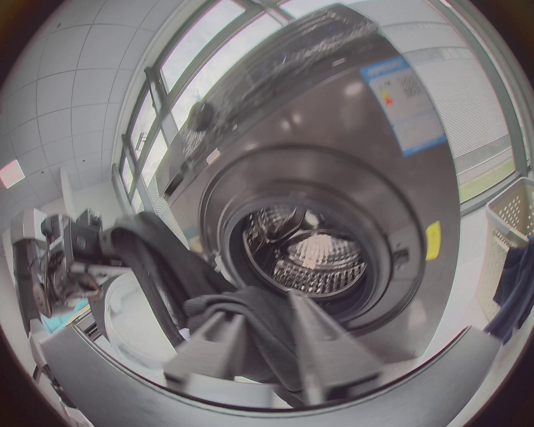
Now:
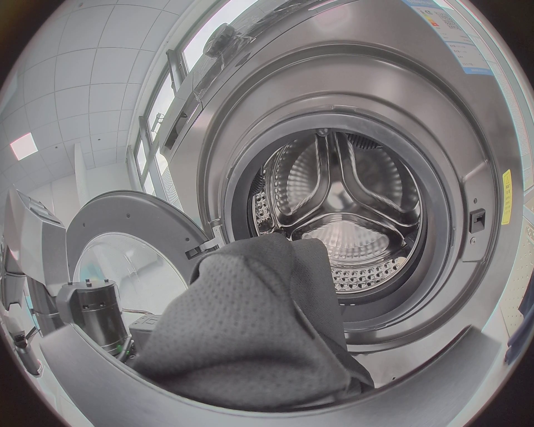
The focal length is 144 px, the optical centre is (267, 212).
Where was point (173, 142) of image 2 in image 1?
[172, 191]
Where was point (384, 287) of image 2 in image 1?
[346, 291]
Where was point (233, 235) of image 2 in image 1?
[232, 264]
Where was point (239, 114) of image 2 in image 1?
[227, 184]
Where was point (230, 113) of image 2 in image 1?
[220, 182]
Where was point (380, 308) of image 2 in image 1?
[342, 307]
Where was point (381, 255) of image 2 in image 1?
[351, 261]
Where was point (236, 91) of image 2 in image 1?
[222, 167]
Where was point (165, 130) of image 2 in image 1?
[162, 176]
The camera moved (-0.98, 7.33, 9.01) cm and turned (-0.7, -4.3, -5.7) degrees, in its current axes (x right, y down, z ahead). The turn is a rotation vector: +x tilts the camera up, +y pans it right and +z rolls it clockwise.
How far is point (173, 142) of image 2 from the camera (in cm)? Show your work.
Match in image 1: (172, 191)
Lens distortion: too large to triangulate
Estimated depth ≈ 27.5 cm
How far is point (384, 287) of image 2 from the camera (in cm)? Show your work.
Match in image 1: (346, 291)
Lens distortion: too large to triangulate
Estimated depth ≈ 18.1 cm
